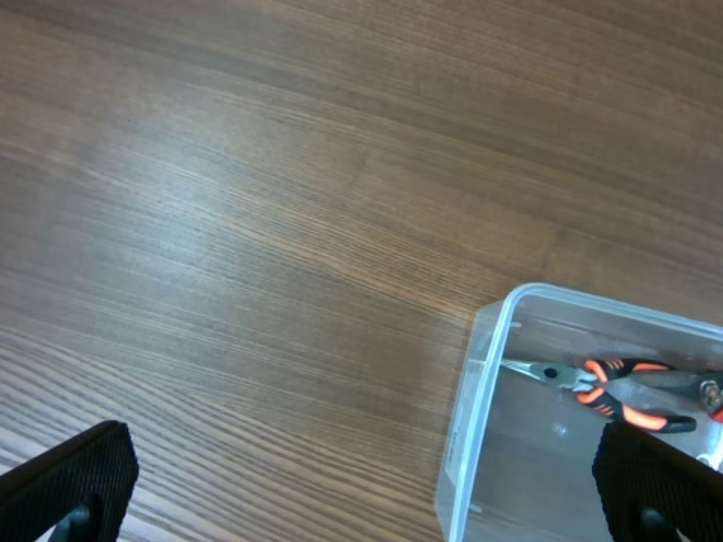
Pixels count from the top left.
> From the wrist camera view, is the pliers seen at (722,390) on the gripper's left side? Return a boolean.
False
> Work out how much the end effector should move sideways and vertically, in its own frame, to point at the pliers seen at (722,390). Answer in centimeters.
26.1 centimeters to the right; 16.5 centimeters down.
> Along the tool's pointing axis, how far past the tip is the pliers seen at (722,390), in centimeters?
Roughly 21.4 centimeters.
